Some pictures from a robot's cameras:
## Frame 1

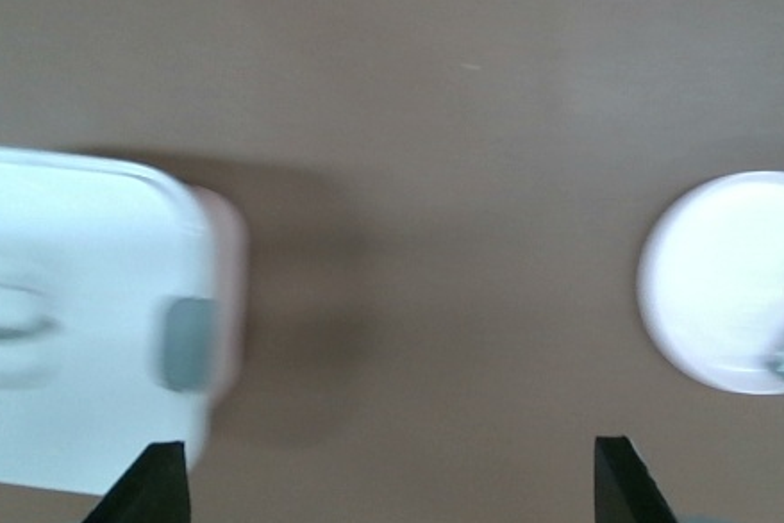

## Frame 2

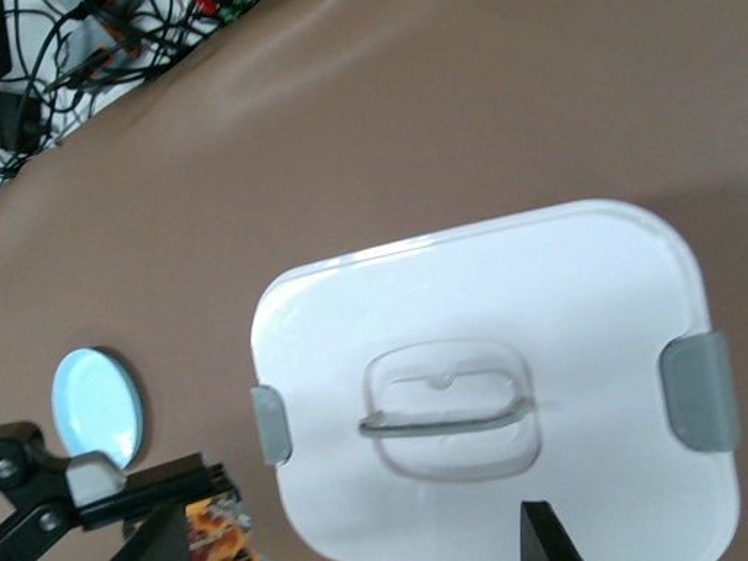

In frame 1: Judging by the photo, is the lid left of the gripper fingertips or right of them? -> left
